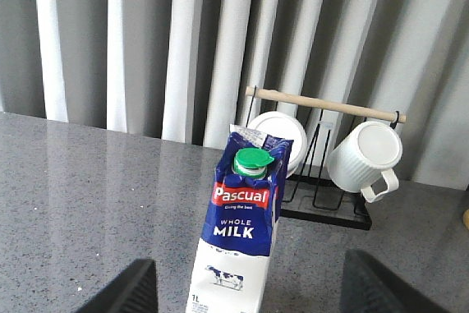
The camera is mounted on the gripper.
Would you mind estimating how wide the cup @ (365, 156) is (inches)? About 4.6 in.
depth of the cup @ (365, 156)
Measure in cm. 56.6 cm from the camera.
